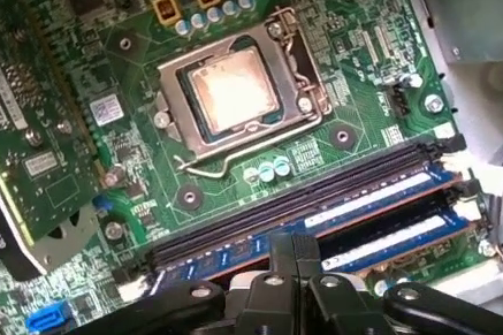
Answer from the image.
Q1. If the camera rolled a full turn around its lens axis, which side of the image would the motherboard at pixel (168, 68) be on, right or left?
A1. Left

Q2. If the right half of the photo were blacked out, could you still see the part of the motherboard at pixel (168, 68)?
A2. Yes

